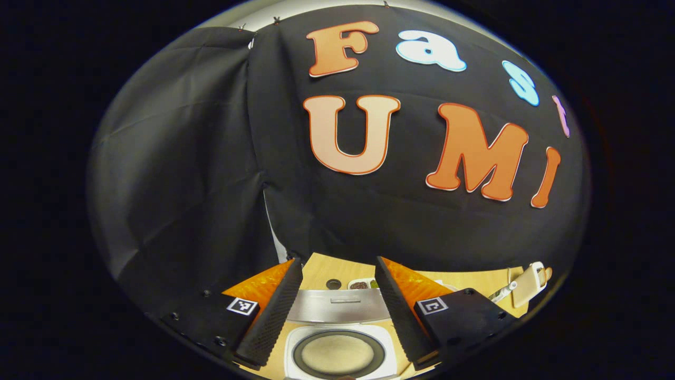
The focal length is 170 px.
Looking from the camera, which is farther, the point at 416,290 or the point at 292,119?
the point at 292,119

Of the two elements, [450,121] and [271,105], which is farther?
[271,105]

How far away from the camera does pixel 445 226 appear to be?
0.497 meters

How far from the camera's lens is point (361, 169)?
0.587 metres

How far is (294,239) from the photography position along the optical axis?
98.1 cm

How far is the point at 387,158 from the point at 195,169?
674 mm

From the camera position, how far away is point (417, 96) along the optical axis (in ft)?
1.275

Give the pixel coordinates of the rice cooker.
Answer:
(340, 353)

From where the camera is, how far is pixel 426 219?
52.8 centimetres

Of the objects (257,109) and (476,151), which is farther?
(257,109)

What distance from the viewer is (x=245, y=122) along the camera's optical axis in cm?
63.6

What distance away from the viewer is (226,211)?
61.3 centimetres

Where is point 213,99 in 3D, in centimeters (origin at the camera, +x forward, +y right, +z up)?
(43.0, -48.2, 40.8)

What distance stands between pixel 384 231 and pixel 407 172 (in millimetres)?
285

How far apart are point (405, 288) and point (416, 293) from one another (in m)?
0.011

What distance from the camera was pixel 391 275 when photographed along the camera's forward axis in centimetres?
11.1

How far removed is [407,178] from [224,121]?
0.742 meters

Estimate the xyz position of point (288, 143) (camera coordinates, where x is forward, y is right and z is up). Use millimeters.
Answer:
(706, -214, 245)
